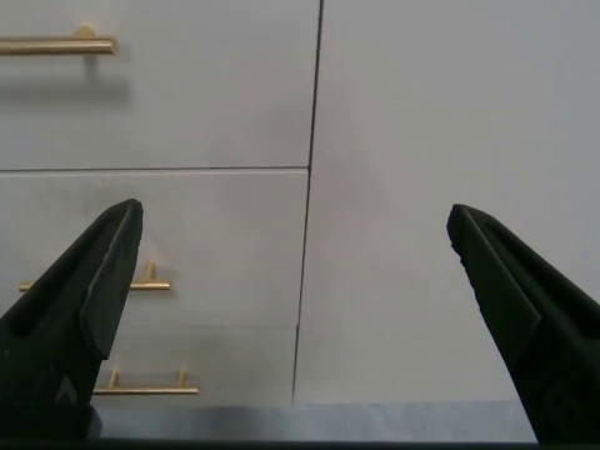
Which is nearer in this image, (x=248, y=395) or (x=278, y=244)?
(x=278, y=244)

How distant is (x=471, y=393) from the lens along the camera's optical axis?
0.63m

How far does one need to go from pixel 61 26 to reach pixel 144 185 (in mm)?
123

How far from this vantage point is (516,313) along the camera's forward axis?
9.3 cm

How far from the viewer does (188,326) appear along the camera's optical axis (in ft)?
1.50

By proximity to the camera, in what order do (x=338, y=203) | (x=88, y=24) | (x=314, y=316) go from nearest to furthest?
(x=88, y=24) < (x=338, y=203) < (x=314, y=316)

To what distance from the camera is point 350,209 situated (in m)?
0.35

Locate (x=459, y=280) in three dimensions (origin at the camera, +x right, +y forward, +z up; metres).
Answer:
(0.164, 0.434, -0.058)

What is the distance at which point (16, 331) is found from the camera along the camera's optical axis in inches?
2.83

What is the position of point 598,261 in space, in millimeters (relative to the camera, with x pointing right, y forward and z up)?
(297, 428, -37)

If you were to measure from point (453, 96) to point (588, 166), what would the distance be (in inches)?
5.55

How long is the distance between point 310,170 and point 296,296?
0.527 ft

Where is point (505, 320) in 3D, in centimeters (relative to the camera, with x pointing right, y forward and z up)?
(4.8, 9.9, -2.2)

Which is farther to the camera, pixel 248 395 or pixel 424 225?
pixel 248 395

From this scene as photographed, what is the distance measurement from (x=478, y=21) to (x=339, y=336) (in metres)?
0.36

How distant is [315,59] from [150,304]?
11.90 inches

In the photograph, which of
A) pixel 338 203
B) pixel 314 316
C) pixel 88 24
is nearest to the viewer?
pixel 88 24

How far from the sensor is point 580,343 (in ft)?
0.26

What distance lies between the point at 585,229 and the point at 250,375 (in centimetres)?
41.3

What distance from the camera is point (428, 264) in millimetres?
412

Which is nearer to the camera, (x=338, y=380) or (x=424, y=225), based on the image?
(x=424, y=225)

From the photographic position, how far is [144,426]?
667 millimetres

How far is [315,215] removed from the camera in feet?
1.16
